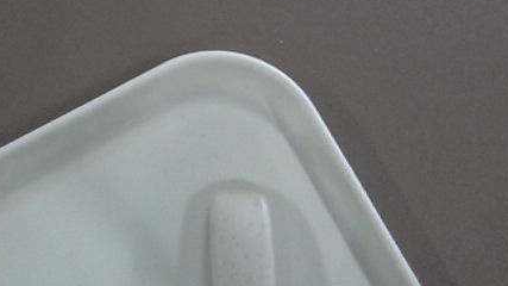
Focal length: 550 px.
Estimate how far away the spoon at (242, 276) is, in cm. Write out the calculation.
Physical size ≈ 1.9 cm
Edges: (210, 278), (275, 275)
Size in the image = √((275 - 210)² + (278 - 275)²) = 65 px
Depth = focal length · physical size / size in the image = 550 · 1.9 / 65 = 16.1 cm
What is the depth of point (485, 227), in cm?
17.6
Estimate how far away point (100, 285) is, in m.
0.165
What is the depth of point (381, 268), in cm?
16.8
